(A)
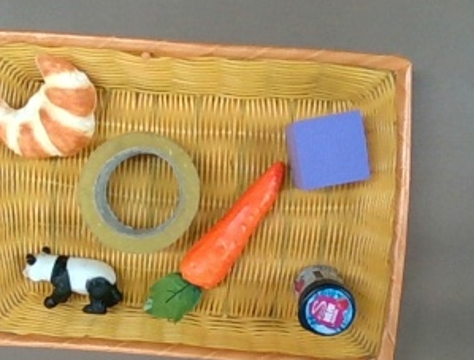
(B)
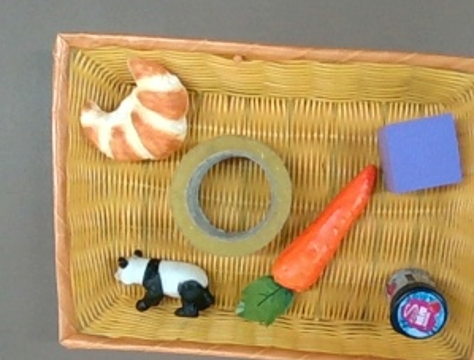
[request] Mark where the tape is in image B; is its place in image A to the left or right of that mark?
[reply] Left.
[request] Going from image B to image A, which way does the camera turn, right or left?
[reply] Right.
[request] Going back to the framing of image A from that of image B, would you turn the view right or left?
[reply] Right.
